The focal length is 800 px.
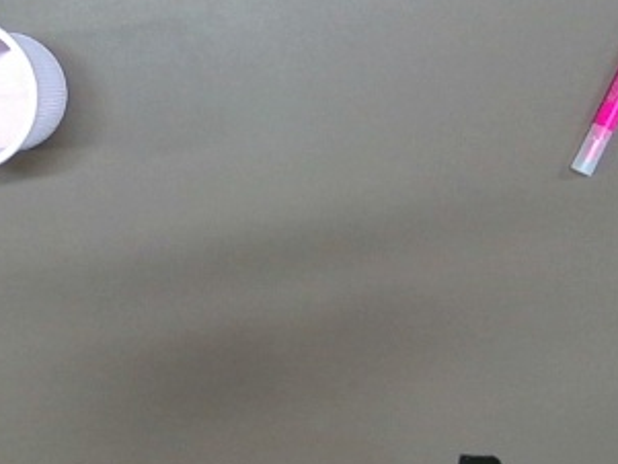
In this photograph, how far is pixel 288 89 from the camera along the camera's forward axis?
1.793ft

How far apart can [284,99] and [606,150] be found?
0.234 metres

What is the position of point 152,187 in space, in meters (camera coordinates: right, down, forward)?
(-0.109, -0.031, 0.553)

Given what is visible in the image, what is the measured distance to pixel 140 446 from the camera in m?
0.591

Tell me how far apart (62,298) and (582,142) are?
15.21 inches

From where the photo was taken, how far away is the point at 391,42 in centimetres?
54.6

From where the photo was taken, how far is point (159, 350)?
577 millimetres

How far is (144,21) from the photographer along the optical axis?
1.734ft

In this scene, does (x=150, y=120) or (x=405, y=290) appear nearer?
(x=150, y=120)

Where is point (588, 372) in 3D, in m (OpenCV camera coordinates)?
(0.207, 0.104, 0.609)

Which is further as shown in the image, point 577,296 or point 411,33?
point 577,296

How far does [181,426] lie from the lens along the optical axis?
0.590 meters

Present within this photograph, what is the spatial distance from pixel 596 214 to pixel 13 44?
1.357 ft

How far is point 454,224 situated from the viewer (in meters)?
0.577

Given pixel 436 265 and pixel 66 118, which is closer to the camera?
pixel 66 118

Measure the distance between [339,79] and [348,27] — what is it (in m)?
0.036

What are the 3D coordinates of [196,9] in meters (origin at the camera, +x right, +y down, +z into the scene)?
(-0.077, -0.152, 0.530)

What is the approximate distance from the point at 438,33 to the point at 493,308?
203 mm

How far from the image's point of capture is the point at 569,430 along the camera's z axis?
2.025 ft

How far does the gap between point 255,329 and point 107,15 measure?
0.244 meters

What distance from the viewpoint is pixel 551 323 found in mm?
599
